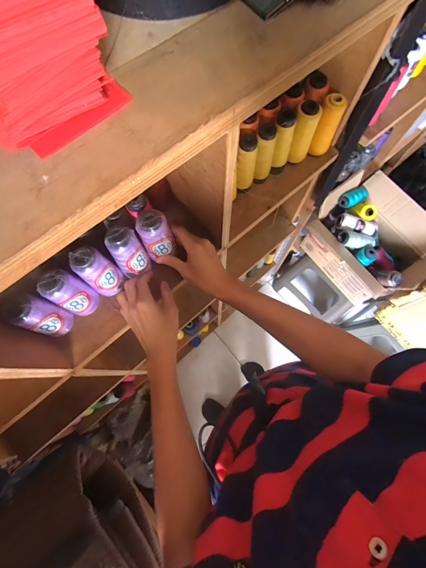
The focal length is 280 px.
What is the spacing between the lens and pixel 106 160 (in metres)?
0.223

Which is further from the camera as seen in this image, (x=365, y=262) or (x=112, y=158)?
(x=365, y=262)

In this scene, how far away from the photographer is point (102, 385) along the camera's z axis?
0.808 m

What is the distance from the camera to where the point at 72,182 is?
218 mm

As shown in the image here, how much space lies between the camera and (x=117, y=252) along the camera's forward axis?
40.4cm

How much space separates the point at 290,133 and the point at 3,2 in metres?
0.423

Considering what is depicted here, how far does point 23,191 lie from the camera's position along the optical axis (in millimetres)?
215

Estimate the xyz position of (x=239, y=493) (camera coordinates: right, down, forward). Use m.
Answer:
(0.031, 0.240, 0.317)

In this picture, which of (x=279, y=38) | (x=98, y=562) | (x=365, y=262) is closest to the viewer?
(x=279, y=38)

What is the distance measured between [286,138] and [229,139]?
26.8 cm

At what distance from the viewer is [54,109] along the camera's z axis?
21.0 centimetres

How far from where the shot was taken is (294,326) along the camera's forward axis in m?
0.400

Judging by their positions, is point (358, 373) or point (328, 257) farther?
point (328, 257)

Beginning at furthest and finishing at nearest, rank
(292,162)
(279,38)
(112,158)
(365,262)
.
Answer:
(365,262), (292,162), (279,38), (112,158)

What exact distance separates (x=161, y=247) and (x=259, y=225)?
1.585 ft

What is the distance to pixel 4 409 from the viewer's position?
0.426 m

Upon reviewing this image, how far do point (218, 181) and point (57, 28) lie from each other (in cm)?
19.7

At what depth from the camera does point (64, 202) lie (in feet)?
0.695

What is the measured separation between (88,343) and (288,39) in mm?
478

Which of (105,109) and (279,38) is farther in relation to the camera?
(279,38)

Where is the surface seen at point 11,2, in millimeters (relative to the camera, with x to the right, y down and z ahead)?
(-117, -164, 161)

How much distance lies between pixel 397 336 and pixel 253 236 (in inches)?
23.51

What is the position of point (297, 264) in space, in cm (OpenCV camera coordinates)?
(41.2, -9.4, 135.2)
